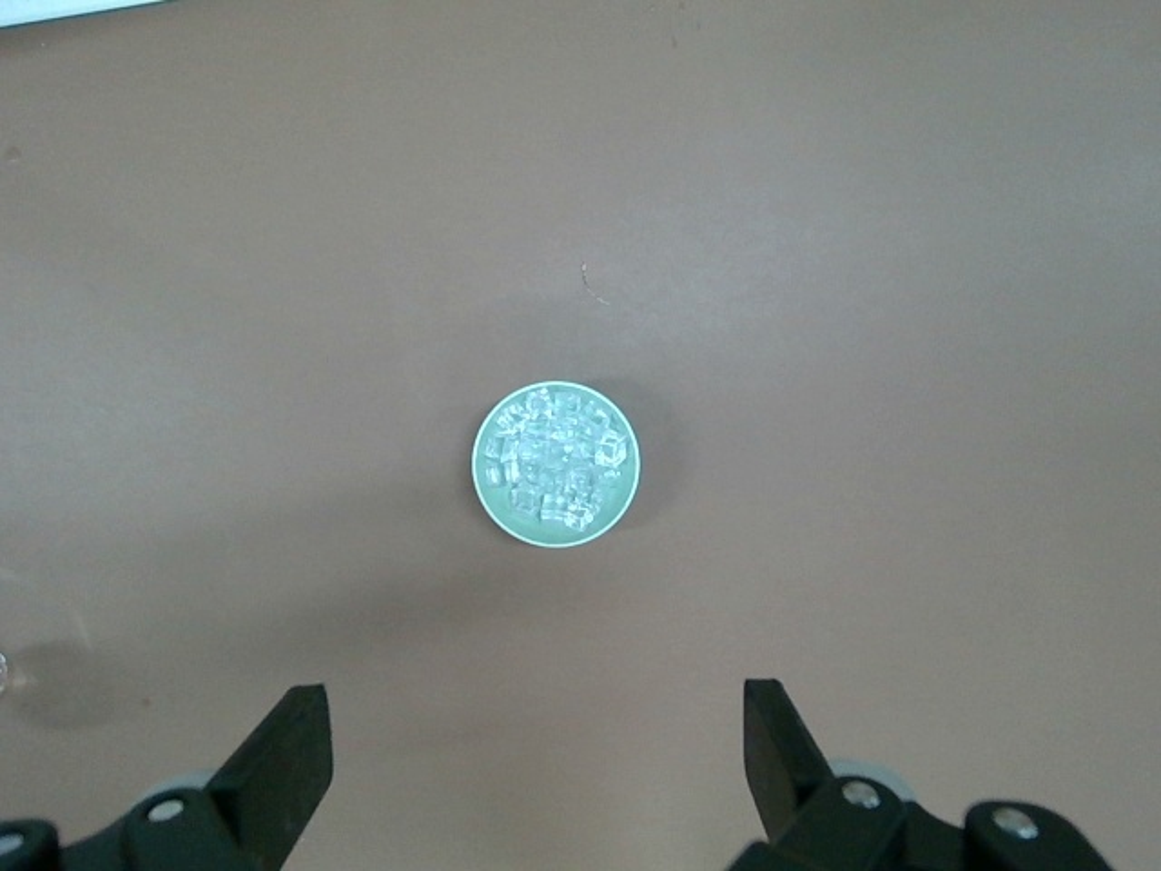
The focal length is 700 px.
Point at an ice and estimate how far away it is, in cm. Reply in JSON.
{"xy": [561, 458], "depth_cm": 58.4}
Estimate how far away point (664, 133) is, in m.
0.592
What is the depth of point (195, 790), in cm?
10.7
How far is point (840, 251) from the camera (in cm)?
60.2
